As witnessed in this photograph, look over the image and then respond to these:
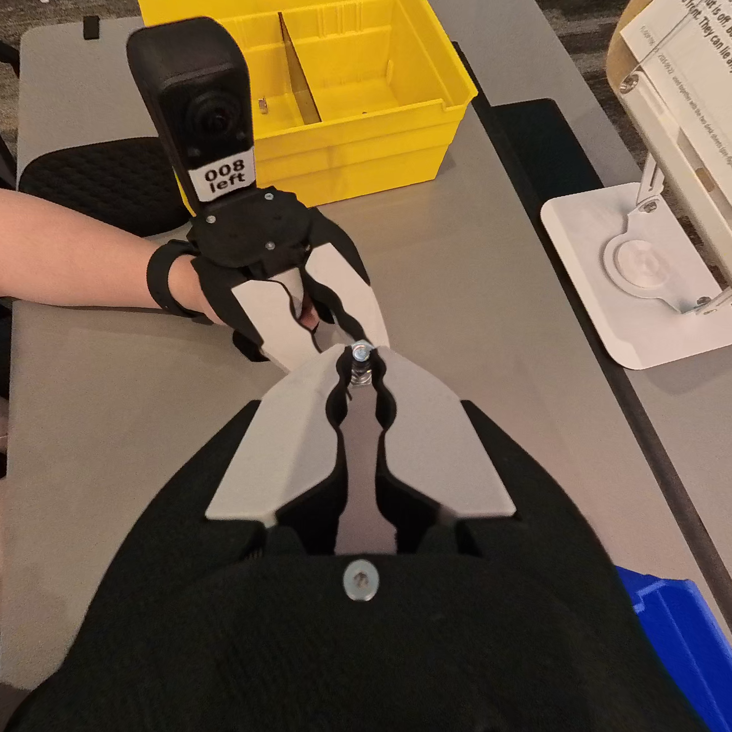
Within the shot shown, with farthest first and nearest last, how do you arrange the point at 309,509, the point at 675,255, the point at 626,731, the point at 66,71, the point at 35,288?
1. the point at 66,71
2. the point at 675,255
3. the point at 35,288
4. the point at 309,509
5. the point at 626,731

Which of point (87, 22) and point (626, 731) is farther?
point (87, 22)

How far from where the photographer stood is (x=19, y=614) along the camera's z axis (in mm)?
244

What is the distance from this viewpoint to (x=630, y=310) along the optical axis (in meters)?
0.343

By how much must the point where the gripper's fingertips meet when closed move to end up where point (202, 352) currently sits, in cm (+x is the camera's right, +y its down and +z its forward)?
(-16.4, -0.7, 16.6)

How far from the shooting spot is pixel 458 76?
298 mm

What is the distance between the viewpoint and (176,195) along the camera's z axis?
13.43 inches

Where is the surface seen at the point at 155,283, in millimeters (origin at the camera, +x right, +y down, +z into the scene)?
(-176, -69, 257)

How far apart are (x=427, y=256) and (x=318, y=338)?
0.525ft

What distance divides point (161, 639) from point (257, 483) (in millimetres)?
30

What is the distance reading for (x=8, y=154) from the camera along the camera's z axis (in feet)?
3.267

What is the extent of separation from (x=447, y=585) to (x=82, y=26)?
75.8cm

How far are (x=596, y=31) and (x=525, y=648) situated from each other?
9.017ft

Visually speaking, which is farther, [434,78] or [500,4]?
[500,4]

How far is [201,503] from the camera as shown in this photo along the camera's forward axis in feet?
0.217

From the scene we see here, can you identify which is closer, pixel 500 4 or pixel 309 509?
pixel 309 509

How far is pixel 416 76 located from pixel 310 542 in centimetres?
51.3

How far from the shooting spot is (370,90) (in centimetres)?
41.9

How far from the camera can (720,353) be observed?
0.338 m

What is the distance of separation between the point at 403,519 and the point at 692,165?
13.19 inches

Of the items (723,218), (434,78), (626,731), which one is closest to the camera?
(626,731)

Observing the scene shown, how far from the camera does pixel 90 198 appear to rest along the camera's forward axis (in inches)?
13.13

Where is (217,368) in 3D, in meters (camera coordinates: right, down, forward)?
(-0.148, 0.002, 0.308)

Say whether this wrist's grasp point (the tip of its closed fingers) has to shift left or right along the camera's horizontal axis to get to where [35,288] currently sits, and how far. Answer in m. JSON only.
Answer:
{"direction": "left", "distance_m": 0.302}

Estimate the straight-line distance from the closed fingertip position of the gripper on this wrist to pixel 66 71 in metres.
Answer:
0.606

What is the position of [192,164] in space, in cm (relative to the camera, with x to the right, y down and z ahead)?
(-8.9, -10.4, 15.8)

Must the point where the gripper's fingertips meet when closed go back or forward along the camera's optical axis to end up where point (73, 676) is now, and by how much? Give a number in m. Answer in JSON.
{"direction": "back", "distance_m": 0.102}
